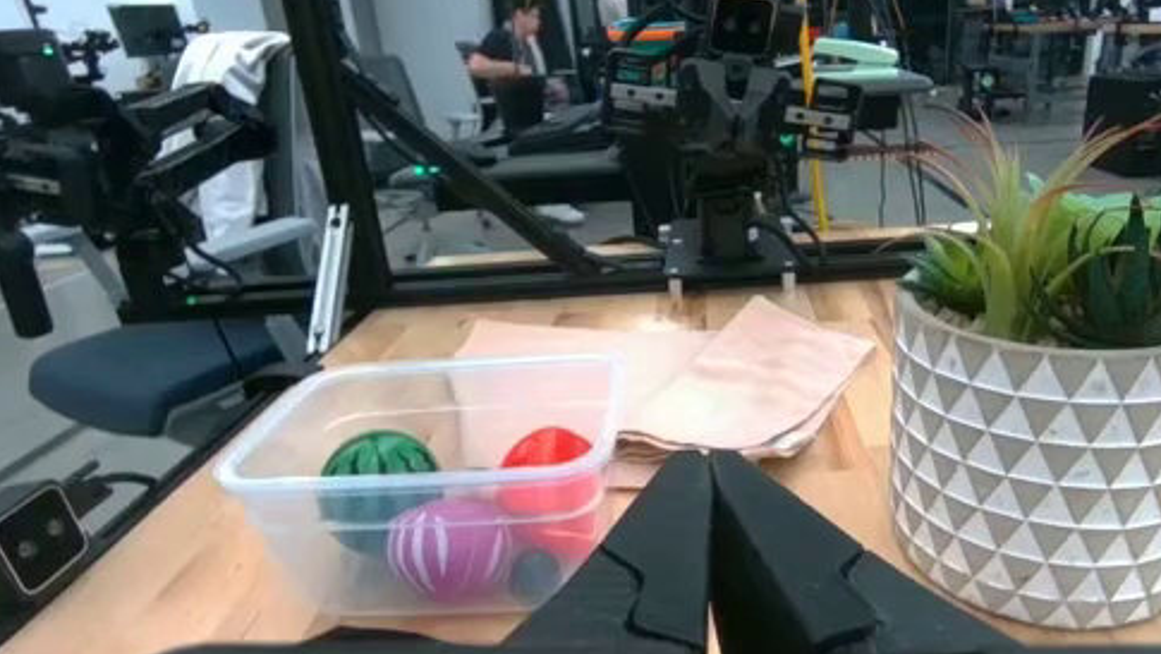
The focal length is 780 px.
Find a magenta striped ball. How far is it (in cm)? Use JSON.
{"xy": [451, 542], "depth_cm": 31.8}
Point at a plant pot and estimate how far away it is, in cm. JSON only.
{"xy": [1059, 441], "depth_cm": 28.4}
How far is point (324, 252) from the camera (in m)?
0.725
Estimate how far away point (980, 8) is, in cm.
447.6
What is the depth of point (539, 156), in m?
1.203
